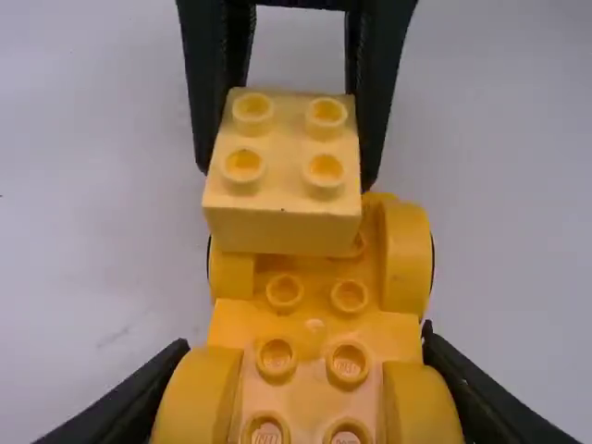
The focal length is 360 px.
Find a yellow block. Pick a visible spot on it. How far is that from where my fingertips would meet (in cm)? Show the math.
Where the fingertips would meet: at (305, 356), depth ≈ 9.5 cm
Yellow block: at (282, 190), depth ≈ 7.3 cm
Forward = object depth - fingertip depth = 7.3 - 9.5 = -2.2 cm
Right of the fingertips ≈ -0.5 cm
Down from the fingertips ≈ -4.2 cm
Distance = √(forward² + right² + down²) = √((-2.2)² + (-0.5)² + (-4.2)²) = 4.8 cm
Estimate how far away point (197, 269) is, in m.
0.122
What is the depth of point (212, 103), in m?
0.079
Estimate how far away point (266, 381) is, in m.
0.078
